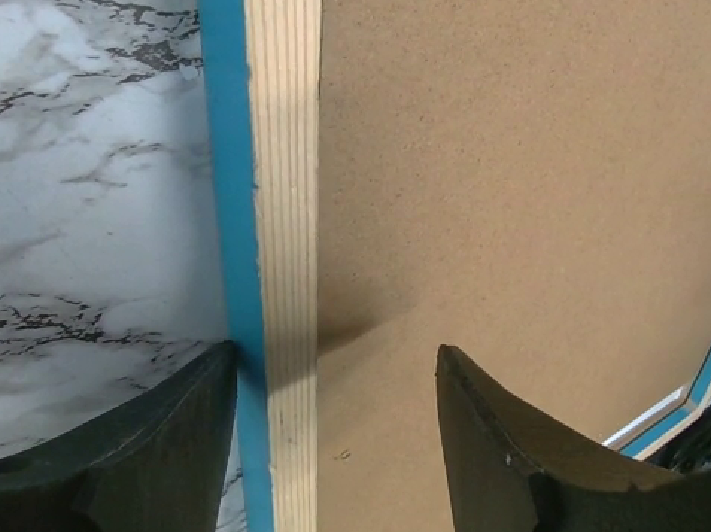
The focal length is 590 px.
How much space is there between your fingertips and the brown backing board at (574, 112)?
I estimate 10.4 centimetres.

